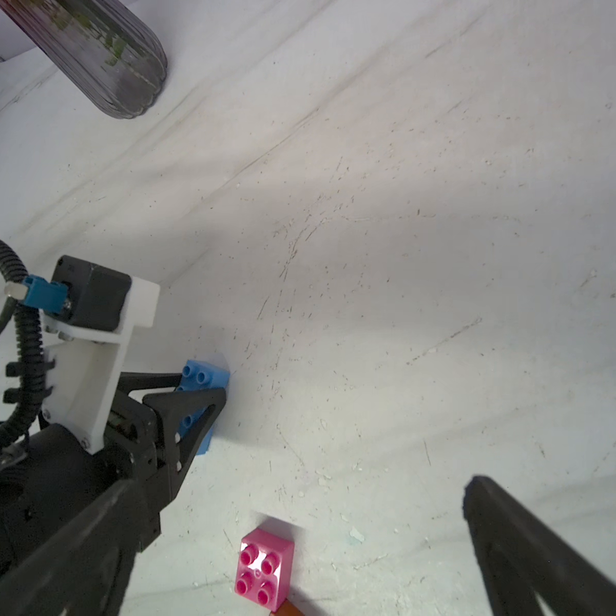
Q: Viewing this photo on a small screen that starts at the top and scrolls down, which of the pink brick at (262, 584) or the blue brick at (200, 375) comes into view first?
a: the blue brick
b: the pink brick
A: a
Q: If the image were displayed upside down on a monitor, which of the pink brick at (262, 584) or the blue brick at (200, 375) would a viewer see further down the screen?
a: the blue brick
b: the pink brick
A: a
